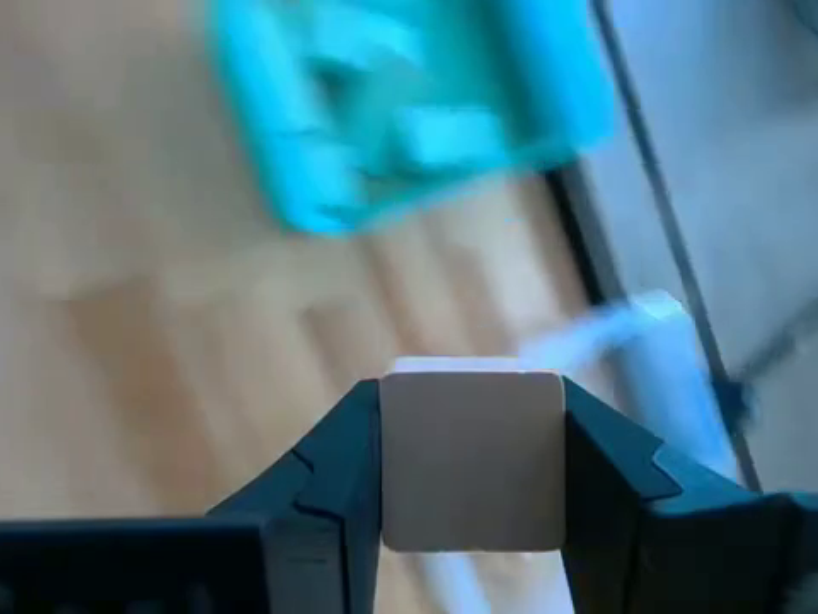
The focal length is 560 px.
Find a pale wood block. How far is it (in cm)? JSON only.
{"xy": [472, 459], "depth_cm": 8.7}
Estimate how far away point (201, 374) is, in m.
0.25
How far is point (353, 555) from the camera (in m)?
0.07
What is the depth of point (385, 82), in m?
0.29
